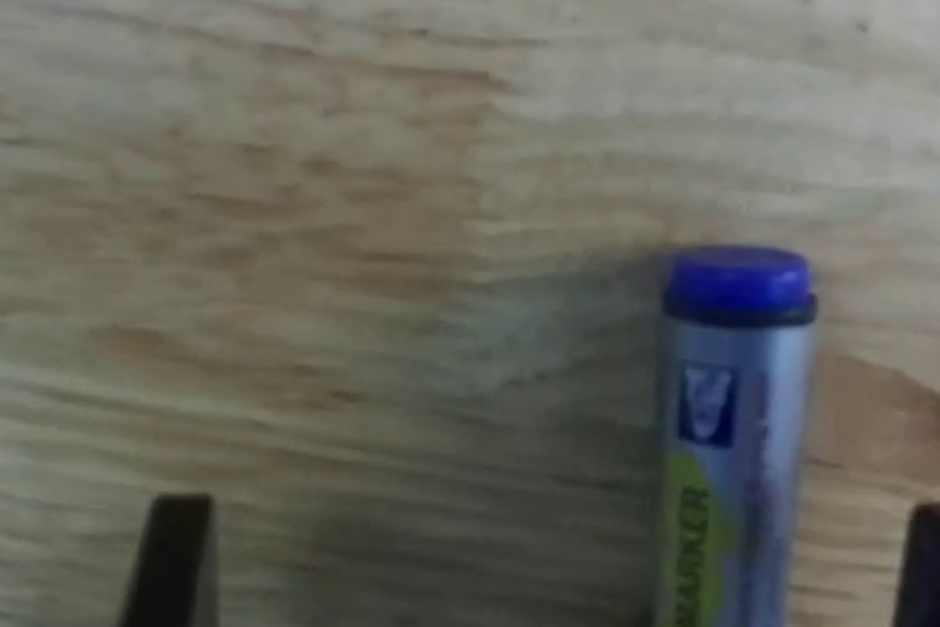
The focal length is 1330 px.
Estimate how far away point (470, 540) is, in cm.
18.7
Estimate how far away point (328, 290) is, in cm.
17.6
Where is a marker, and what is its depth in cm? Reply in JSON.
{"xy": [727, 555], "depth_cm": 16.8}
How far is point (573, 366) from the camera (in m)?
0.180
